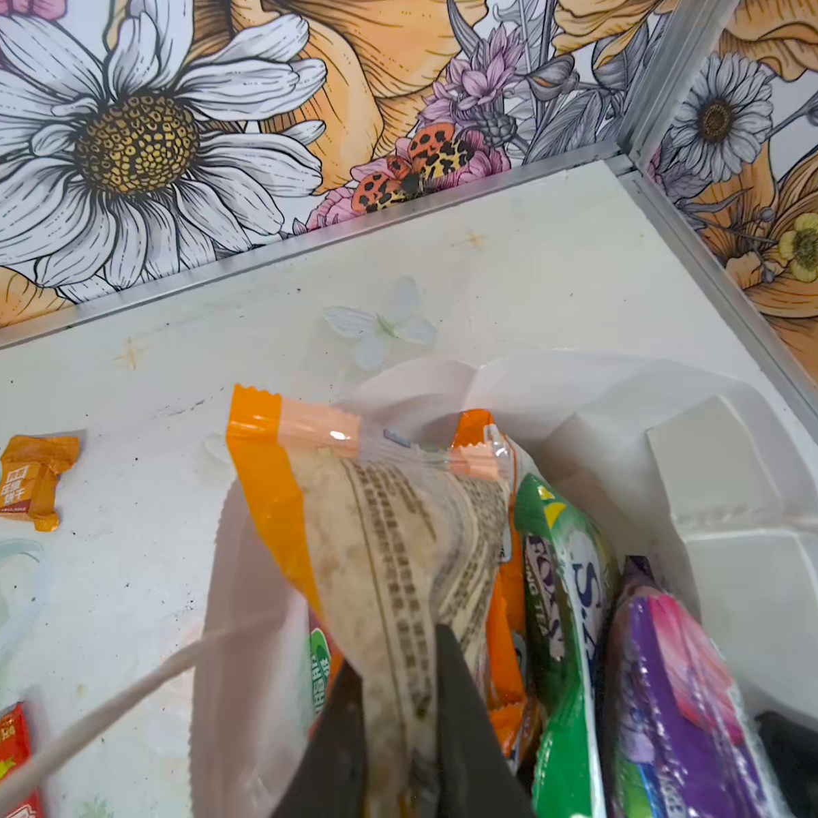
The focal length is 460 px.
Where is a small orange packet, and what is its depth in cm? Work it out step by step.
Pixel: (37, 458)
Edge pixels: (21, 520), (44, 438)
Size in the image = sqrt((44 - 21)^2 + (520 - 438)^2) = 85 px
Physical size ≈ 7.0 cm
Depth = focal length * physical size / size in the image = 460 * 7.0 / 85 = 37.9 cm
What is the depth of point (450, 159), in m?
0.538
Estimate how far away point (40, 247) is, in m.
0.429
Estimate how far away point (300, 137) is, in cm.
44.1
